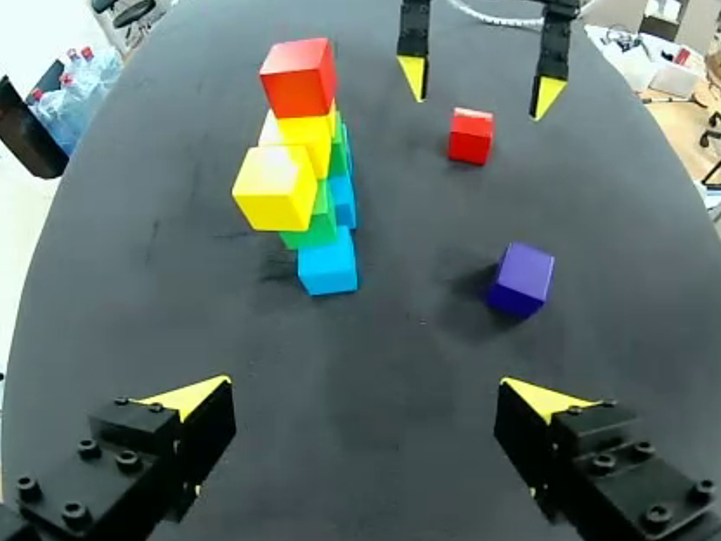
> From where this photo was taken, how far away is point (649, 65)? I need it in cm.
121.5 centimetres
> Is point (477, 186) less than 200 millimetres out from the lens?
no
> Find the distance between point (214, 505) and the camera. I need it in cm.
17.4 centimetres
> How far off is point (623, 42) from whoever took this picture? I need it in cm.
125.0 centimetres
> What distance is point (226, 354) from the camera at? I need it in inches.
8.5 inches
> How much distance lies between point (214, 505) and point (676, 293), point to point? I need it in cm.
34.8 centimetres
